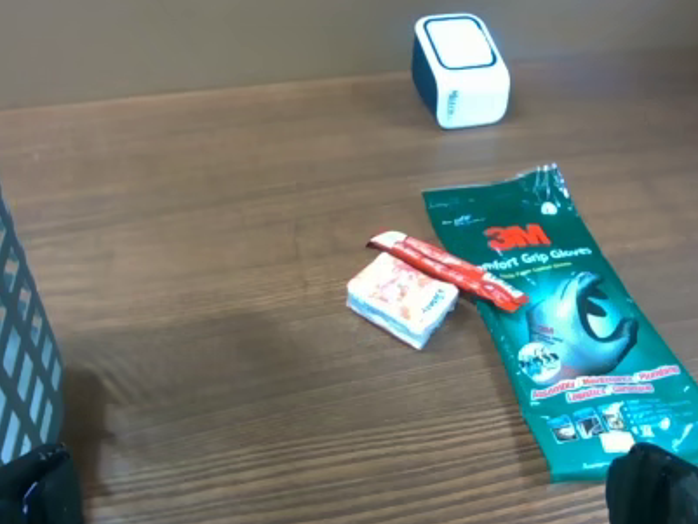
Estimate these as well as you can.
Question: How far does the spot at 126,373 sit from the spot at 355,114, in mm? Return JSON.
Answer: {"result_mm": 410}

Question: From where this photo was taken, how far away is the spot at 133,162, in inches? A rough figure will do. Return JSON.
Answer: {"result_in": 24}

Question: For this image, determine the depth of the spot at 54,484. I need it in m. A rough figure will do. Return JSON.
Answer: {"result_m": 0.09}

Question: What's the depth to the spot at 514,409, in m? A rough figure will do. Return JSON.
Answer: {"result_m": 0.40}

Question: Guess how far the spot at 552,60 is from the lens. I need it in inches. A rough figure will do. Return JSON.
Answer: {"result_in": 31}

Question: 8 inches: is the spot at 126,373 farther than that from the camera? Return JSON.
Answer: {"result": true}

